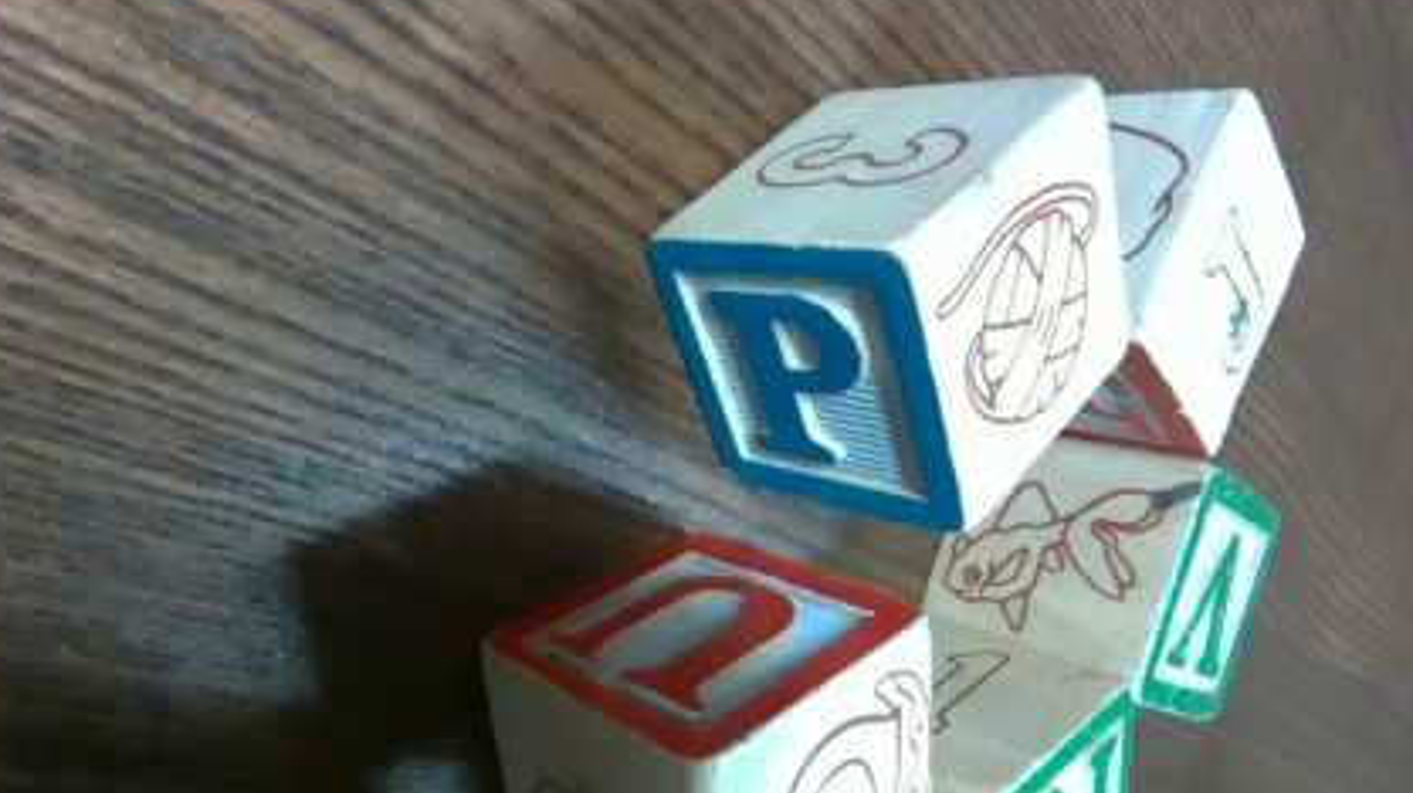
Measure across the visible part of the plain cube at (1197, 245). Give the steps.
Physical span ≈ 3.9 cm
Edges: (1174, 453), (1215, 93)
Apparent span = √((1215 − 1174)² + (453 − 93)²) = 362 px
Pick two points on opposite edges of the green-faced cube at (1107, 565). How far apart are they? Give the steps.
Physical span ≈ 2.6 cm
Edges: (1068, 654), (1156, 456)
Apparent span = √((1156 − 1068)² + (654 − 456)²) = 217 px
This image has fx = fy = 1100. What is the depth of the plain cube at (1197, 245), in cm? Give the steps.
Distance from the camera = focal length × physical span ÷ apparent span = 1100 × 3.9 ÷ 362 = 11.9 cm
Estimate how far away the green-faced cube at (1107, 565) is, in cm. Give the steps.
Distance from the camera = focal length × physical span ÷ apparent span = 1100 × 2.6 ÷ 217 = 13.2 cm
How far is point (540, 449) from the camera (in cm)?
10.3
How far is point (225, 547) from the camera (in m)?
0.085
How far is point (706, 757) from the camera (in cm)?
8.1
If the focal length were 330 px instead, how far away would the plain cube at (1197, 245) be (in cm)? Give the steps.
Distance from the camera = focal length × physical span ÷ apparent span = 330 × 3.9 ÷ 362 = 3.6 cm
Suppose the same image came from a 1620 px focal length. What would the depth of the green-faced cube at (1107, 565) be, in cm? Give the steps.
Distance from the camera = focal length × physical span ÷ apparent span = 1620 × 2.6 ÷ 217 = 19.4 cm
